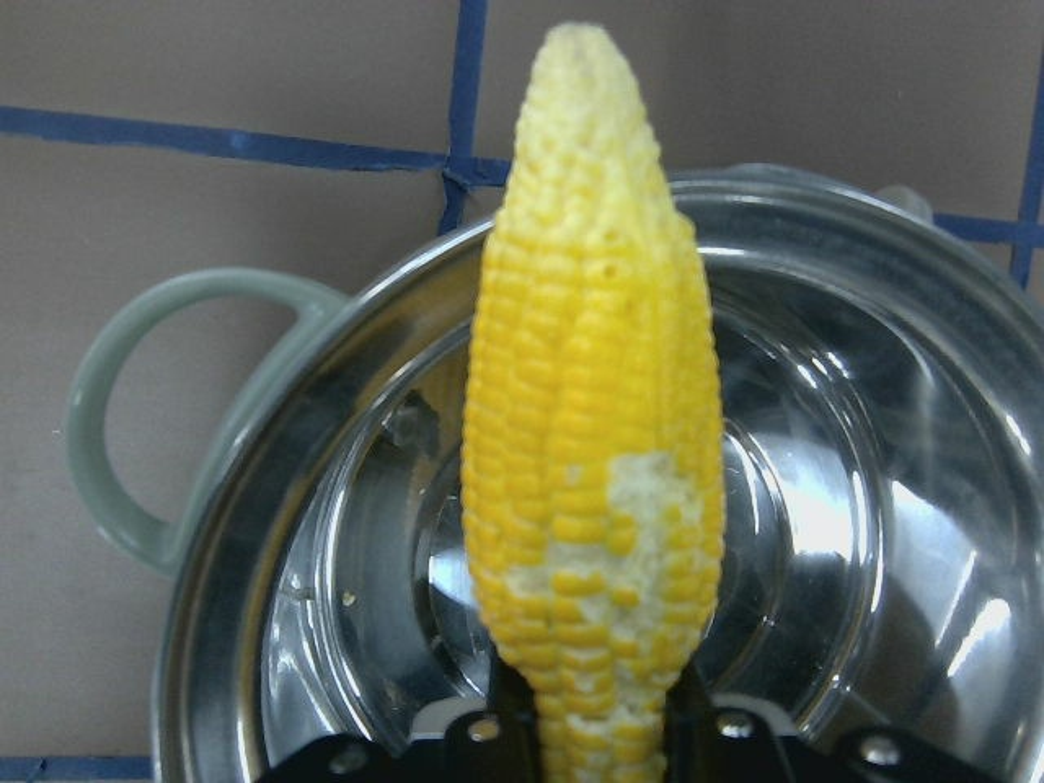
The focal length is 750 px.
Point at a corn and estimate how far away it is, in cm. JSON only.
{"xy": [592, 472], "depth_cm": 12.5}
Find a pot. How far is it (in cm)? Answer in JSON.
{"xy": [883, 354], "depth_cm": 19.6}
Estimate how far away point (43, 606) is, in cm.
26.6
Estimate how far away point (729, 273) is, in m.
0.185
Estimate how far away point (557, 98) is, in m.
0.121
